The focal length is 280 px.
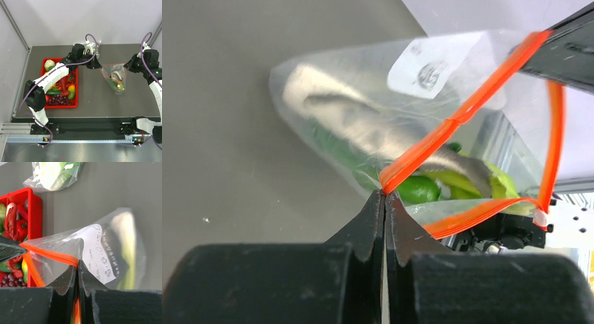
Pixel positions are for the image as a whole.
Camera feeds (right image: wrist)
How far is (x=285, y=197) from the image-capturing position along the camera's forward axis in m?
0.355

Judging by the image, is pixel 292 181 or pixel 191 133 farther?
pixel 292 181

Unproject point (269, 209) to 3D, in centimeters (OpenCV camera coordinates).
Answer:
(-13.2, 5.8, 34.2)

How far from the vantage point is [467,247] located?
527mm

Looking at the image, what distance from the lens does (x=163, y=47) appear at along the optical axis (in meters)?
0.303

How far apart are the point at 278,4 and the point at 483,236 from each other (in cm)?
50.9

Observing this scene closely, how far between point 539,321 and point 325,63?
0.411 meters

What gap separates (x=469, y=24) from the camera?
56.4cm

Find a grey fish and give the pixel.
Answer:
(358, 125)

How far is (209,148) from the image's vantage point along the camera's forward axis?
1.031 feet

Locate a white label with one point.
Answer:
(422, 70)

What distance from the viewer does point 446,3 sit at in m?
0.556

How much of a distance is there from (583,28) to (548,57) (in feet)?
0.077

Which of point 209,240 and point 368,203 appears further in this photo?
point 209,240

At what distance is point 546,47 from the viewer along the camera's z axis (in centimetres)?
18.0

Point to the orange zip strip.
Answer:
(465, 114)

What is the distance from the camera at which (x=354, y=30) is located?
1.531ft

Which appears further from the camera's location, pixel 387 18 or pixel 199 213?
pixel 387 18

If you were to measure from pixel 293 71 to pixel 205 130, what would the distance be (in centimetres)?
12.6

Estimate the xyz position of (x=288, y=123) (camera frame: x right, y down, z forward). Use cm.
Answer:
(-11.8, -5.1, 37.2)
